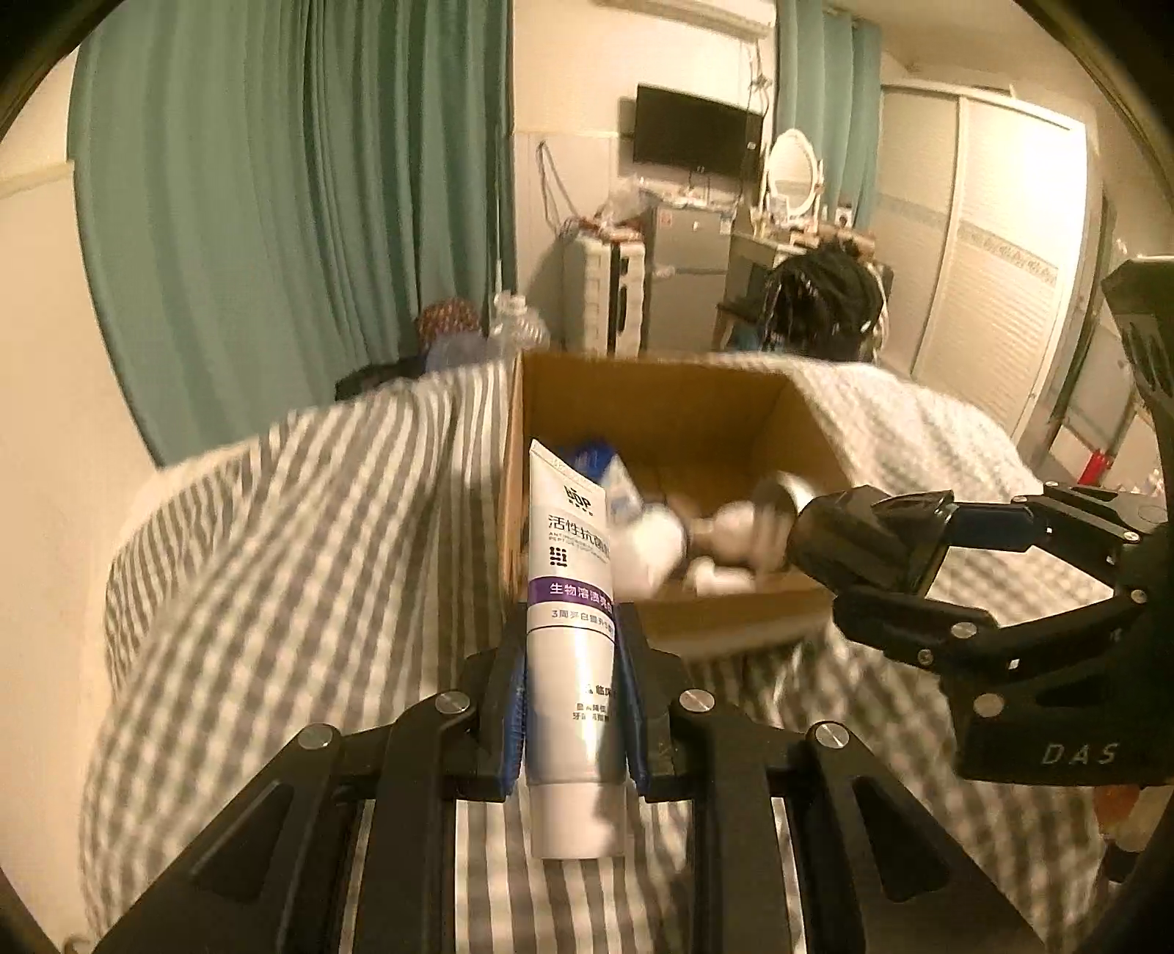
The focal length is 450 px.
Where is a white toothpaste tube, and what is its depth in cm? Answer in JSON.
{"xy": [577, 773], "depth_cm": 8.3}
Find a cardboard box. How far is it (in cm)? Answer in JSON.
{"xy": [695, 428], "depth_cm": 36.8}
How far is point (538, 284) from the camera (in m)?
1.985
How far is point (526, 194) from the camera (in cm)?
168.1
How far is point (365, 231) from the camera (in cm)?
158.5
